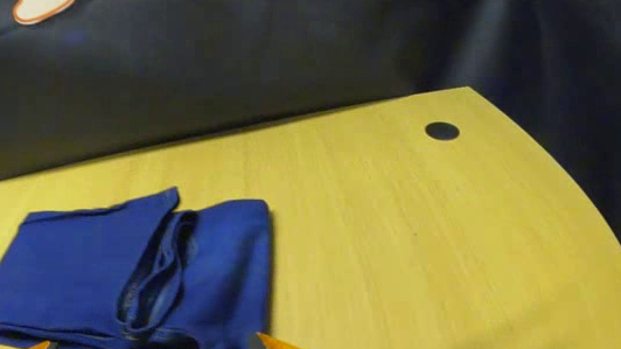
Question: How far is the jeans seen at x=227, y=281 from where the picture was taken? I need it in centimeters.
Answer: 36

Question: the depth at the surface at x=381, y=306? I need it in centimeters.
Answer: 35

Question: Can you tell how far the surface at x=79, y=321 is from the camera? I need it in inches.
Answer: 12

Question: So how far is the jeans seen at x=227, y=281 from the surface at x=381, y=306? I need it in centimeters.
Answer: 16

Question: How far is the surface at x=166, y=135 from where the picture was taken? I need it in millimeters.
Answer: 664

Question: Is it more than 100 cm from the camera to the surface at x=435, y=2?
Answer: no

